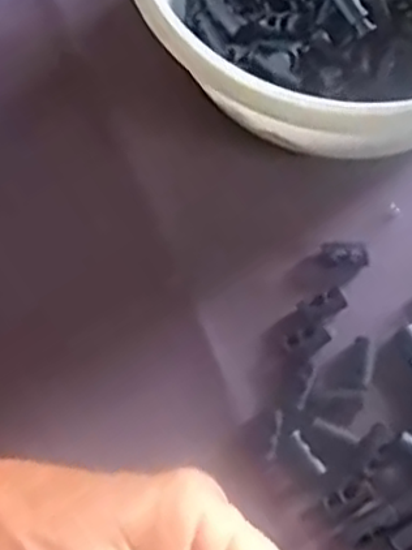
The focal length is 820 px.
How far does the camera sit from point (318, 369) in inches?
12.17

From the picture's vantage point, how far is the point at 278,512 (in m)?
0.305

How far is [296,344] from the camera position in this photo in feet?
1.016

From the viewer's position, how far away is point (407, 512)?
0.967 feet

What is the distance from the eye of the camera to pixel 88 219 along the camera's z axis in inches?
13.90

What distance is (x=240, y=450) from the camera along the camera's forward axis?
1.026ft

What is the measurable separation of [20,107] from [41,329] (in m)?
0.091

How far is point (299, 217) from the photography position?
1.077 feet

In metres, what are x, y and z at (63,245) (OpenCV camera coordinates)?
(-0.058, -0.013, 0.354)

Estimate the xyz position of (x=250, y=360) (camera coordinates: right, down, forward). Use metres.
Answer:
(0.018, 0.031, 0.316)

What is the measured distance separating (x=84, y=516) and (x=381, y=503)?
109mm

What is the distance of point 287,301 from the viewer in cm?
31.8

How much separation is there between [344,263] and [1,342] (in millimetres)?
143

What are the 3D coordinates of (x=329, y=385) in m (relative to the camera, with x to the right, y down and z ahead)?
(0.046, 0.040, 0.306)

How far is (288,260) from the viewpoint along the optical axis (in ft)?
1.061
